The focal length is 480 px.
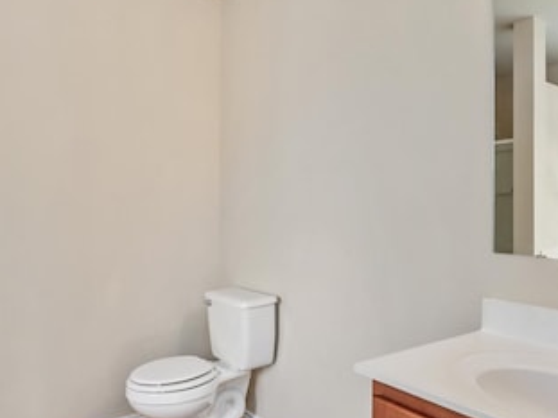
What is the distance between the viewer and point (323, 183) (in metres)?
2.19

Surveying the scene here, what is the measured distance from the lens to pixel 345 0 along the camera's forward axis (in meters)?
2.08

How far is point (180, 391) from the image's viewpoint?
2169 millimetres

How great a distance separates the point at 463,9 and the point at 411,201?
0.68 m

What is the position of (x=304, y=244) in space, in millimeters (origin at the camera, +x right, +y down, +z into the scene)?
(126, 176, 2321)

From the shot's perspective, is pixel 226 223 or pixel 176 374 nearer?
pixel 176 374

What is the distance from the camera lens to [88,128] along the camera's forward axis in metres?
2.58

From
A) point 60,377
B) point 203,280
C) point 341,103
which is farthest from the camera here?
point 203,280

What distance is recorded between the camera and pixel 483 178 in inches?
60.4

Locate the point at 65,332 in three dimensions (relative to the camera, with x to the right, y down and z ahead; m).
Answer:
(-1.10, 0.64, 2.52)

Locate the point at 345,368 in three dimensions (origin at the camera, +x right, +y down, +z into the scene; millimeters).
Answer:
(291, 693, 2057)

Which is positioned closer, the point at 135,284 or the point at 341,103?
the point at 341,103

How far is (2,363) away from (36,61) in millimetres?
1487

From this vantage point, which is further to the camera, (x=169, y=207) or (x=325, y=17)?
(x=169, y=207)

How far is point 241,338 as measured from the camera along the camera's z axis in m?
2.44

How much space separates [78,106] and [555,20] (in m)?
2.19

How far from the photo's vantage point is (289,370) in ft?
7.93

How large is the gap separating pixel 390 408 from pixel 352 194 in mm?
1043

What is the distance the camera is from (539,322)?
1.36 meters

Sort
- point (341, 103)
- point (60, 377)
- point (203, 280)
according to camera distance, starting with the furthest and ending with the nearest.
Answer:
1. point (203, 280)
2. point (60, 377)
3. point (341, 103)

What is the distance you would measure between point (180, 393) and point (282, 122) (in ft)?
4.55

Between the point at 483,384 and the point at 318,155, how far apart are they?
131cm

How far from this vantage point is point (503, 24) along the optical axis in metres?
1.49
